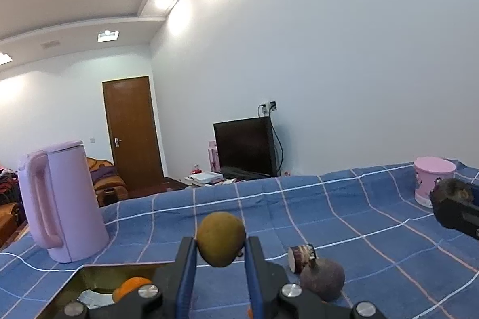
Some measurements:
- Let's figure out how wide the round greenish-brown fruit seen at [220, 238] is.
- 2.4 centimeters.
- Which is further into the scene, the round greenish-brown fruit seen at [220, 238] or the dark purple fruit seen at [321, 279]?
- The dark purple fruit.
- Calculate the distance from the round greenish-brown fruit seen at [220, 238] to the dark purple fruit seen at [321, 279].
- 16.2 centimeters.
